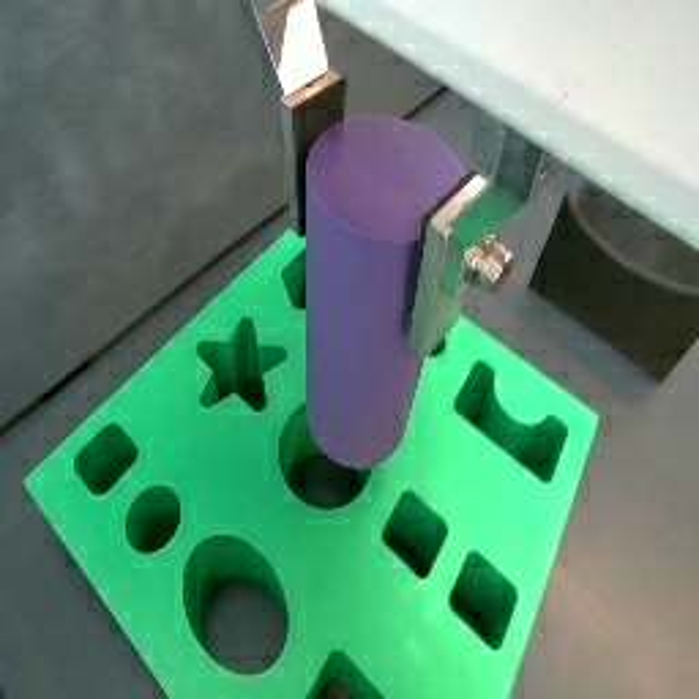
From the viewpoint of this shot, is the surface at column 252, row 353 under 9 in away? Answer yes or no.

no

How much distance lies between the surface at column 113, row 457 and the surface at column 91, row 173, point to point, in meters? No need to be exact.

Roughly 0.17 m in a straight line.

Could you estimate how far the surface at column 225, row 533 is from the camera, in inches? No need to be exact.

The surface at column 225, row 533 sits about 8 in away.

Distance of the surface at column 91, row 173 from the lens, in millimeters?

The camera is 310 mm from the surface at column 91, row 173.

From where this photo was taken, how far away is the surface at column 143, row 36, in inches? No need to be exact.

It's 13 in away.

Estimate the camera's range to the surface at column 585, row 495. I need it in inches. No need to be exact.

Close to 11 in.

